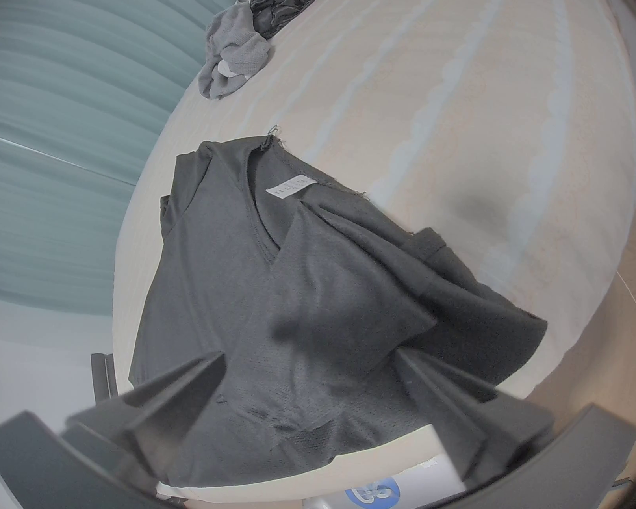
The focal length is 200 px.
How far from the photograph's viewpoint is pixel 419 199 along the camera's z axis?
0.107 meters

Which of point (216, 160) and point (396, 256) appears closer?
point (396, 256)

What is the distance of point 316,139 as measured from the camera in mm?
159

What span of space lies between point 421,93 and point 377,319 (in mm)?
152

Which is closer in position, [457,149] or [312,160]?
[457,149]

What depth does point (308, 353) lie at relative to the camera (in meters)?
0.100

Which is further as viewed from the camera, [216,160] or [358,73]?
[216,160]

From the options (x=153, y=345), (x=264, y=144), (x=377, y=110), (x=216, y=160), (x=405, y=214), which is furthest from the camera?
(x=153, y=345)

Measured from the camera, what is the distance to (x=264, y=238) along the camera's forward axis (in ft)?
0.511

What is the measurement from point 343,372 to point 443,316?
54 mm

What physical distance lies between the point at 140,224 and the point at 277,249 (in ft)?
2.245

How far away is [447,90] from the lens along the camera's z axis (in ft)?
0.338

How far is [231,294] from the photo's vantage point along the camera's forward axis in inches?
6.65

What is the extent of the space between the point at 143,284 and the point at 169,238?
9.05 inches

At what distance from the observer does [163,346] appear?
24.8 cm

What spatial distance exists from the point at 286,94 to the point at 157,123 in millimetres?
1528

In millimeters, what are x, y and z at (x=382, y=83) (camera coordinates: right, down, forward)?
(55, -138, 132)

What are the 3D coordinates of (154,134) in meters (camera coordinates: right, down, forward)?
(-1.145, -0.852, 1.042)

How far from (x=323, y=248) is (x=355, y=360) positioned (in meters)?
0.058

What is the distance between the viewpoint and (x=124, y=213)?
123.0 centimetres

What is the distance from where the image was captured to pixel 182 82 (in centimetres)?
93.8

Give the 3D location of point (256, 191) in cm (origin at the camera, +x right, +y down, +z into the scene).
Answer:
(-5.5, -5.7, 17.5)

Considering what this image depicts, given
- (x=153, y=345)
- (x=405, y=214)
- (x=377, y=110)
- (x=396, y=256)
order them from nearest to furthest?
(x=396, y=256), (x=405, y=214), (x=377, y=110), (x=153, y=345)
